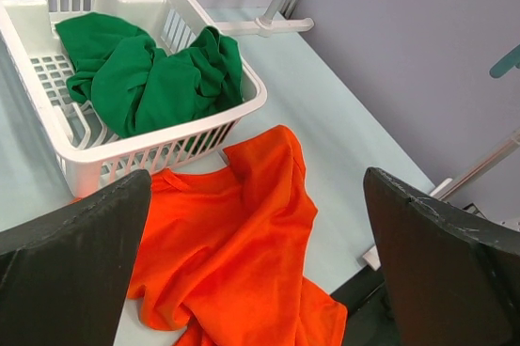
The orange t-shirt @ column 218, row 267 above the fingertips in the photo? No.
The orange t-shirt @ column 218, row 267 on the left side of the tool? Yes.
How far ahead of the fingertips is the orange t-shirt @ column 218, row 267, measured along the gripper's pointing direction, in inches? ~3.4 inches.
